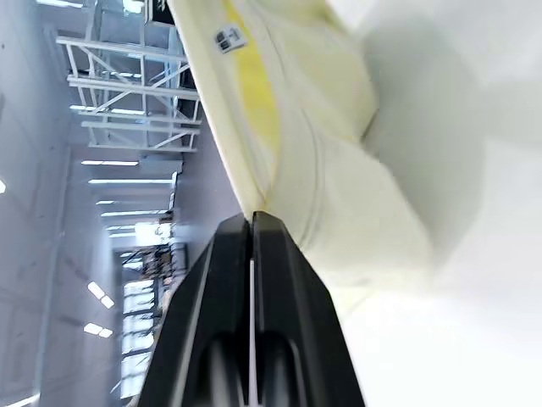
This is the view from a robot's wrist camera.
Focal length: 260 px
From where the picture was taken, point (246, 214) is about 9.7 cm away.
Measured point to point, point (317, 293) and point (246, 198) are 5.0 cm apart.
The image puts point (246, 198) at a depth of 10.0 cm.
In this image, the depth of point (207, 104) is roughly 10.7 cm.
